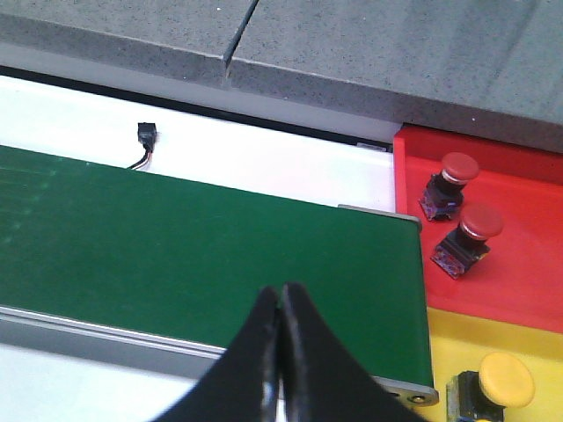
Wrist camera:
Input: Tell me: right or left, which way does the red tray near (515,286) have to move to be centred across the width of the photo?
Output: Left.
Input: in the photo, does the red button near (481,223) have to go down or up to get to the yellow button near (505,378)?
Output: Down.
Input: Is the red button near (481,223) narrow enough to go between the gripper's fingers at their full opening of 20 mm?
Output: No.
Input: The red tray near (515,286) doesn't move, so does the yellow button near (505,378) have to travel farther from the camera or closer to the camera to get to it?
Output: Farther.
